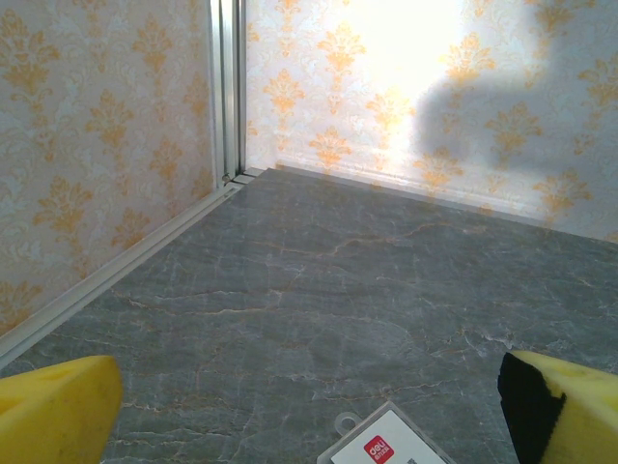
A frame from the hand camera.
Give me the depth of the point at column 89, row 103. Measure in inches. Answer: 13.2 inches
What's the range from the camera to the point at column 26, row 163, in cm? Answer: 29.5 centimetres
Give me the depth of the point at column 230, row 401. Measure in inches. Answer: 8.7 inches
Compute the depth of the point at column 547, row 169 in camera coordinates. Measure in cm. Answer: 43.5 centimetres
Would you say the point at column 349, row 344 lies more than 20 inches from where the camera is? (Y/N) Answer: N
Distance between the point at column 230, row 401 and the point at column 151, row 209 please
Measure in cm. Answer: 29.4 centimetres
